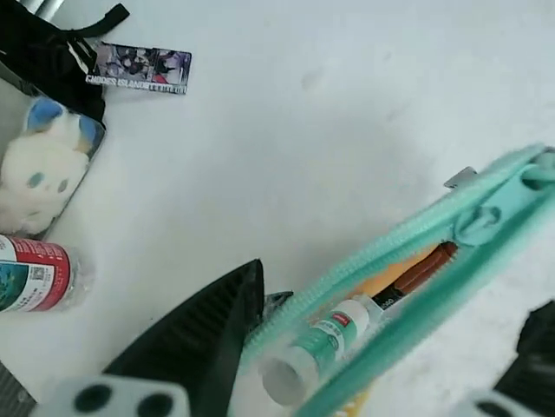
Need the printed tag's length. (Unit: mm) Roughly is fine. Digits only. -> 92
Next: the red-labelled bottle or the printed tag, which is closer to the camera? -> red-labelled bottle
depth from camera for the black strap
(Unit: mm) Roughly is fine. Digits only. -> 444
